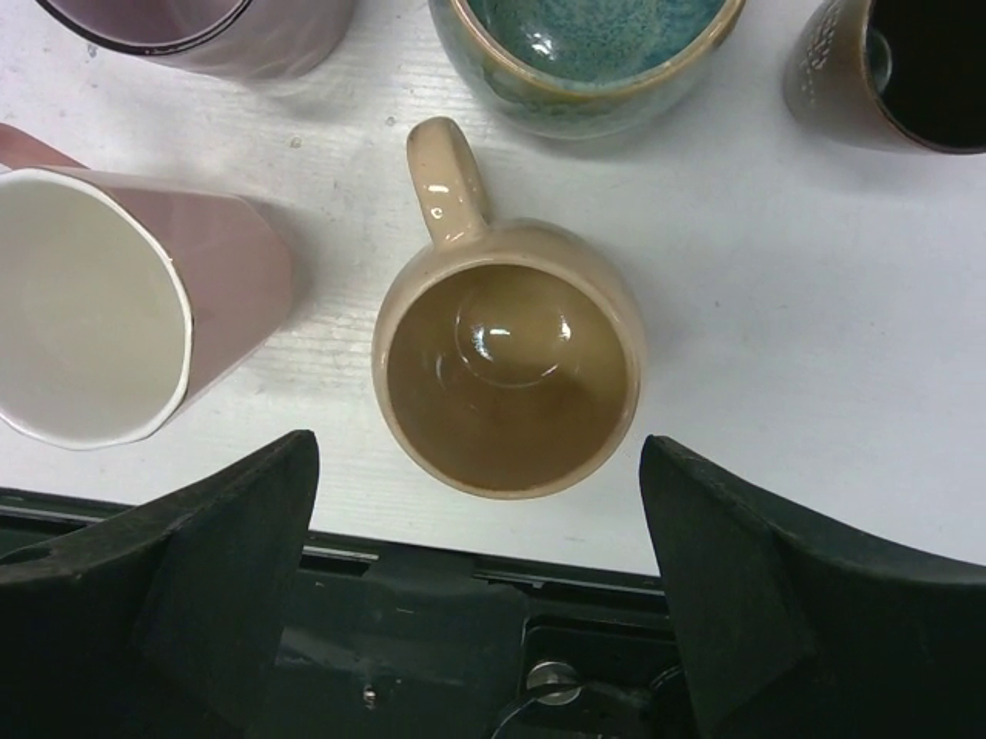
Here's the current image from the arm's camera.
Input: Which side of the dark brown mug seen at 926,68 is the tan mug seen at 509,339 on, left or right?
Output: left
Input: Using screen coordinates where y increases downward, is the dy needed to move a cursor from the dark brown mug seen at 926,68 to the tan mug seen at 509,339 negative or positive?
Output: positive
Input: Sharing only one half of the picture, right or left, which half would mostly show the dark brown mug seen at 926,68?
Output: right
